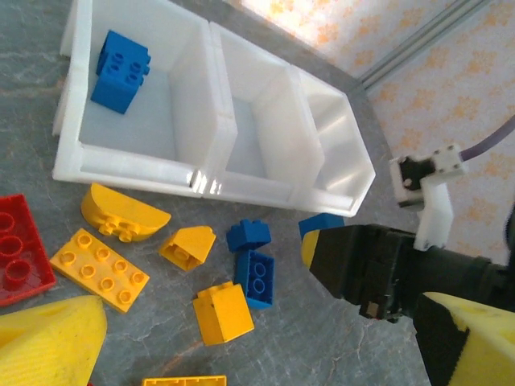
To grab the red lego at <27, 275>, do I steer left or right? left
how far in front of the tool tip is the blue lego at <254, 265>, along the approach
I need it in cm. about 17.3 cm
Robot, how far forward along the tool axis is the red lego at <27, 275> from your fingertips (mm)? about 78 mm
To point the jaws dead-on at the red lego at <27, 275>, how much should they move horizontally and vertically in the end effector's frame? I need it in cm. left: 13.9 cm and down: 5.5 cm
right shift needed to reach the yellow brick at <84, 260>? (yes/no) no
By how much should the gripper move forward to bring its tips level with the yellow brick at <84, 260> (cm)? about 11.0 cm
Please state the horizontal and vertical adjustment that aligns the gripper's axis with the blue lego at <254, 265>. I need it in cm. left: 0.3 cm and down: 12.2 cm
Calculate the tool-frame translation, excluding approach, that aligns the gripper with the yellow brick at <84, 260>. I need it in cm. left: 12.3 cm and down: 6.9 cm
